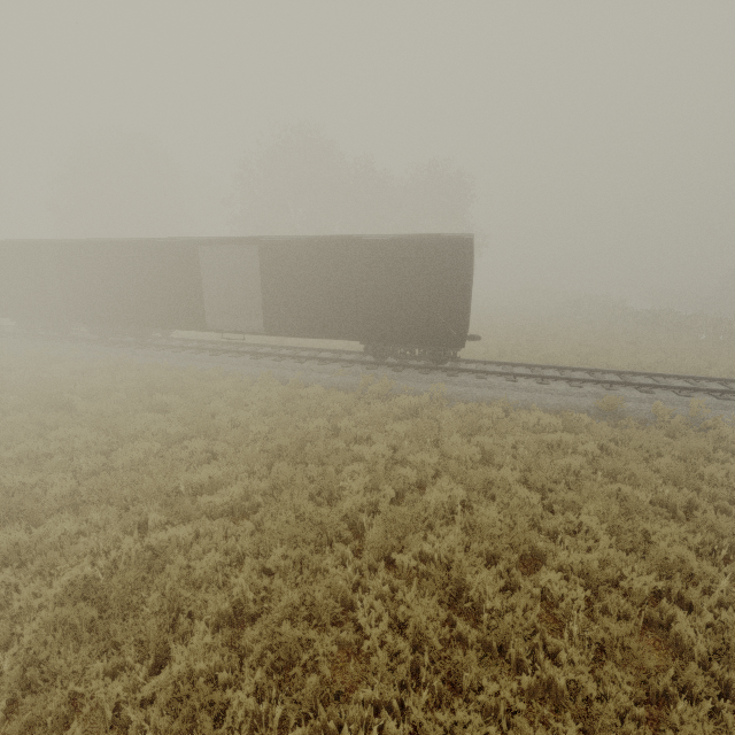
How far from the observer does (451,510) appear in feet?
22.7

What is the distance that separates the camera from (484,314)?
3369cm

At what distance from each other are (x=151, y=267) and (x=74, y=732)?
1567 cm

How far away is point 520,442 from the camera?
9242 millimetres

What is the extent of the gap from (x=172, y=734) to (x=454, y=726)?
270 cm

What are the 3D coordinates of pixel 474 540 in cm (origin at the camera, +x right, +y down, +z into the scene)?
(172, 276, 588)

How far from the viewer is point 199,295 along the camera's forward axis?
15.3 metres

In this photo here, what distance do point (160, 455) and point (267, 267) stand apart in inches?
327

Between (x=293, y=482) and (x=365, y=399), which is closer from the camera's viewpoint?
(x=293, y=482)

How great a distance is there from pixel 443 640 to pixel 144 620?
363 centimetres

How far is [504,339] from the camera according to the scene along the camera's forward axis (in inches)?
863

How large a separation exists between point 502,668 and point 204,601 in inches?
155

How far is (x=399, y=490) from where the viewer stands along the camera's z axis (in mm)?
7375

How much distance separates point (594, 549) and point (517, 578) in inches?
55.5

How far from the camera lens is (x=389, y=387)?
12.6 m

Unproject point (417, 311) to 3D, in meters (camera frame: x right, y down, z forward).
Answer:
(1.78, -1.98, 13.06)

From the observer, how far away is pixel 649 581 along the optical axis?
4.94m

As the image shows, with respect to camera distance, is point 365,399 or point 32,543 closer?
point 32,543

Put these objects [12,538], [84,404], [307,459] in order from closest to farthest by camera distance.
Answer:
[12,538] < [307,459] < [84,404]

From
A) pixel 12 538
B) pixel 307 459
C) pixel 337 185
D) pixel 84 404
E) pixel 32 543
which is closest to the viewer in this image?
pixel 12 538

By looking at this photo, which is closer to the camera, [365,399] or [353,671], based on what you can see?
[353,671]
